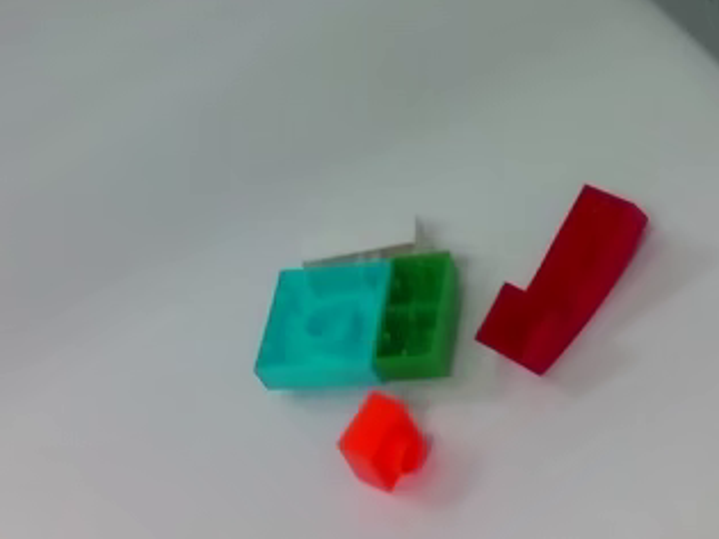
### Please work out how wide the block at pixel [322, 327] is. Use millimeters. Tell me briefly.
Roughly 34 millimetres.

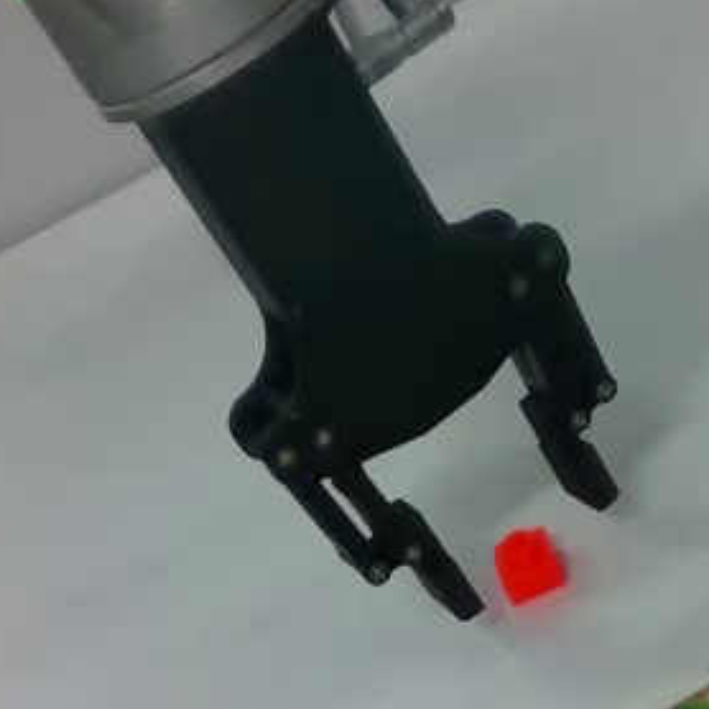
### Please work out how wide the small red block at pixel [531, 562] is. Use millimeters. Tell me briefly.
Roughly 17 millimetres.

